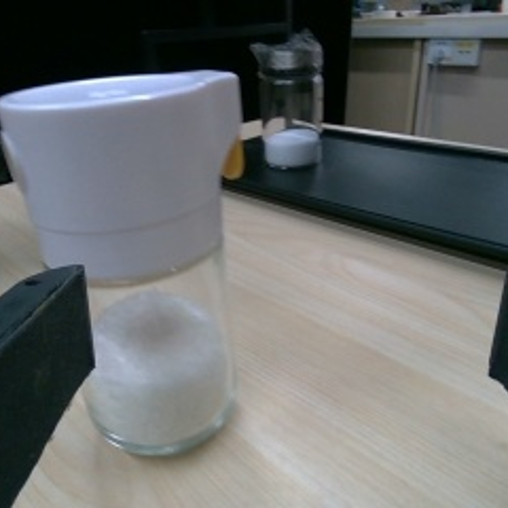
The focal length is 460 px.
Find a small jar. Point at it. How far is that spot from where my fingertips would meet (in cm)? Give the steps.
Where the fingertips would meet: pixel (285, 281), depth ≈ 11.2 cm
Small jar: pixel (291, 83), depth ≈ 41.2 cm
Forward = object depth - fingertip depth = 41.2 - 11.2 = 30.0 cm
Right of the fingertips ≈ 2.9 cm
Down from the fingertips ≈ -15.9 cm
Total distance = √(forward² + right² + down²) = √(30.0² + 2.9² + (-15.9)²) = 34.1 cm
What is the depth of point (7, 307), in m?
0.075
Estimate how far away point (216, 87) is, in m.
0.134
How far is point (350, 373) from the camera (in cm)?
20.9
